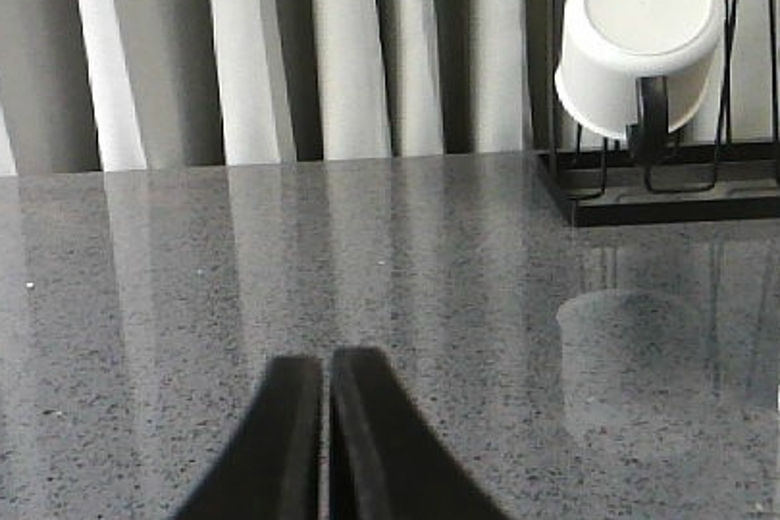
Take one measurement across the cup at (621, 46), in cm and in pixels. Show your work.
Actual size ≈ 8.5 cm
Edges: (563, 32), (709, 69)
Size in pixels = √((709 - 563)² + (69 - 32)²) = 151 px
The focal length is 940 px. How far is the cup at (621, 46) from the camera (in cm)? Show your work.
Distance = focal length × actual size / size in pixels = 940 × 8.5 / 151 = 52.9 cm
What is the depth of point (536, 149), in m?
0.801
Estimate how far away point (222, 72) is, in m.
0.795
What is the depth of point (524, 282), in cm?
52.1
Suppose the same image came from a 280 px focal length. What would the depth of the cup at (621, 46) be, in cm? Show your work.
Distance = focal length × actual size / size in pixels = 280 × 8.5 / 151 = 15.8 cm
